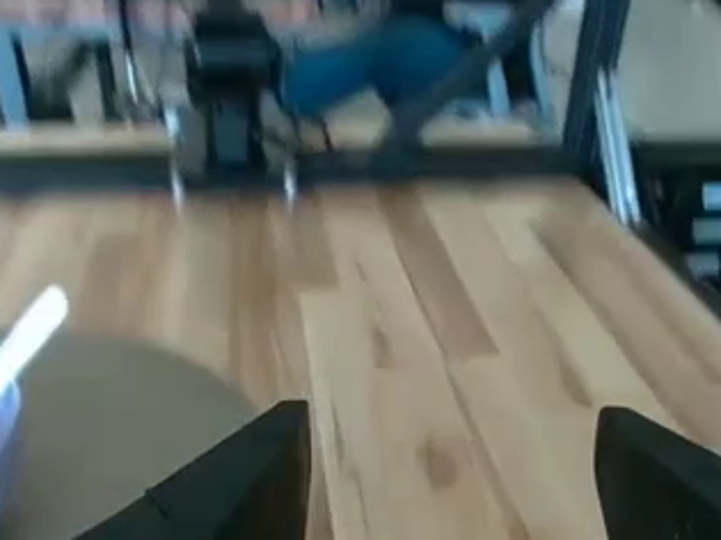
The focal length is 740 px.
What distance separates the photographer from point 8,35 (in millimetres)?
1769

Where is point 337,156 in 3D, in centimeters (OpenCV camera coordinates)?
(-2.3, -12.1, 81.0)

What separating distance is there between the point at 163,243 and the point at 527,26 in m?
0.434

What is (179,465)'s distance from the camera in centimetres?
41.8

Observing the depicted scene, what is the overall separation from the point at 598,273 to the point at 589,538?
0.313 m

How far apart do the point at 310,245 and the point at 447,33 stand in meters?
1.559

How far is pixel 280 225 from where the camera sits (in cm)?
70.6

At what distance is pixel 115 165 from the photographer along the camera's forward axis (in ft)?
2.569

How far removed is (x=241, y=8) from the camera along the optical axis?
70.9 cm

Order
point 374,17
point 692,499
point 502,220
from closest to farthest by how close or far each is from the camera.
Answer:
point 692,499, point 502,220, point 374,17

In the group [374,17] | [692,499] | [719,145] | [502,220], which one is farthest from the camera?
[374,17]

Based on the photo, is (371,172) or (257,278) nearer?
(257,278)

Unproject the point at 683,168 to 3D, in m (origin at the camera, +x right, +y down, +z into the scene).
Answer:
(0.372, -0.117, 0.842)

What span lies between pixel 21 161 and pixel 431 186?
16.61 inches

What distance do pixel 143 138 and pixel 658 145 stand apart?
60.6 cm

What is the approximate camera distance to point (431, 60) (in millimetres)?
2018

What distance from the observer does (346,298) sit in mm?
589

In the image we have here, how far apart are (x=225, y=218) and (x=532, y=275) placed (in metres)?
0.293

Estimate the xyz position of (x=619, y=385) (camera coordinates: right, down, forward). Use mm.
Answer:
(178, 79, 497)

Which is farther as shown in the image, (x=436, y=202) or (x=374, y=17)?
(x=374, y=17)

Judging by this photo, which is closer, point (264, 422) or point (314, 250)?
point (264, 422)

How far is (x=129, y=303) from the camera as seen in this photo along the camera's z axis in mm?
576

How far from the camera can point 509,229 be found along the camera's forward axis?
28.03 inches
